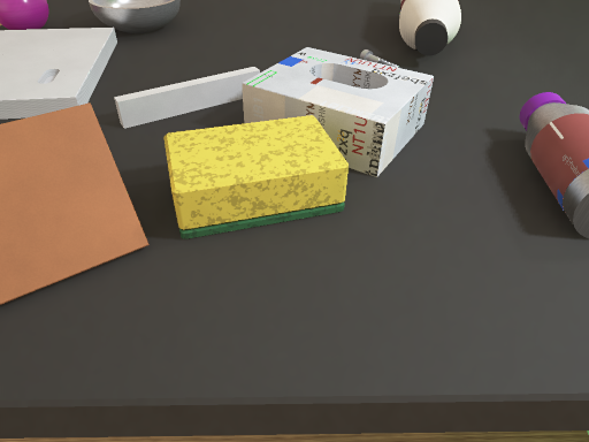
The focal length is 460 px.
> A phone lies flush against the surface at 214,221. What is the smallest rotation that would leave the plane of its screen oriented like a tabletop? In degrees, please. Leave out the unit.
85
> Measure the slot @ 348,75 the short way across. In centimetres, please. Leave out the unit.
3.2
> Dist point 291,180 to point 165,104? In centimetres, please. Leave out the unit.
16.4
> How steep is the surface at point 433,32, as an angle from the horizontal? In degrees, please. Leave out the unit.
90
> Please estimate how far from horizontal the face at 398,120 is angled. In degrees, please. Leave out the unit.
89
